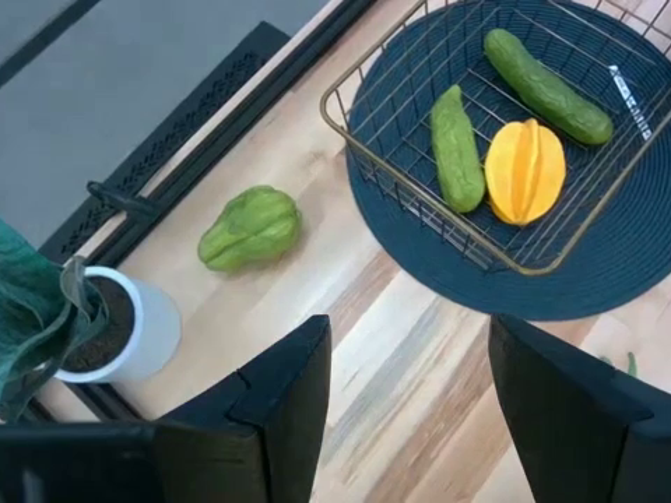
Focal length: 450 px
range to the yellow fruit located at (526, 158) (millimetres) = 409
farther from viewpoint the spiky potted plant vs the green fruit located at (253, 232) = green fruit
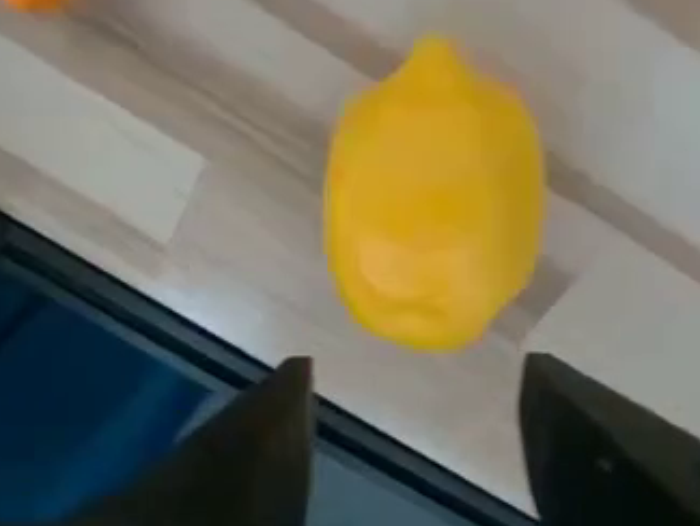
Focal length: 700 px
range to the yellow lemon (millimetres) = 133
